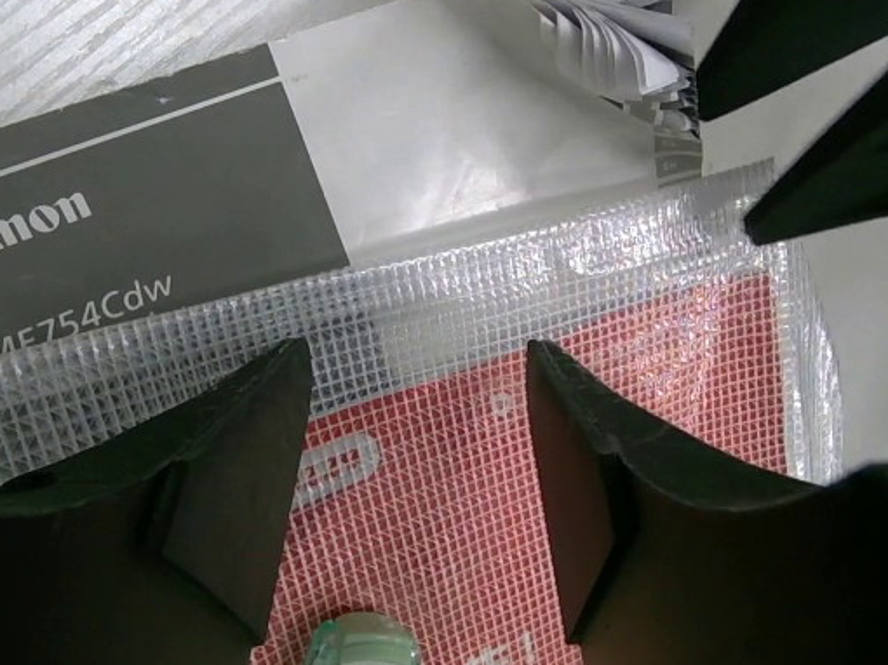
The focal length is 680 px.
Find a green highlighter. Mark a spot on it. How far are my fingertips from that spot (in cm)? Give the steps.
Where the fingertips would meet: pixel (413, 353), depth ≈ 14.9 cm
Green highlighter: pixel (359, 648), depth ≈ 16.0 cm
Ahead = object depth - fingertip depth = 16.0 - 14.9 = 1.1 cm
Right of the fingertips ≈ -1.3 cm
Down from the fingertips ≈ 7.1 cm
Distance = sqrt(ahead^2 + right^2 + down^2) = sqrt(1.1^2 + (-1.3)^2 + 7.1^2) = 7.3 cm
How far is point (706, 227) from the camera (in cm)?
19.3
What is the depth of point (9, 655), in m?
0.052
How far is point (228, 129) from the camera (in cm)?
14.6
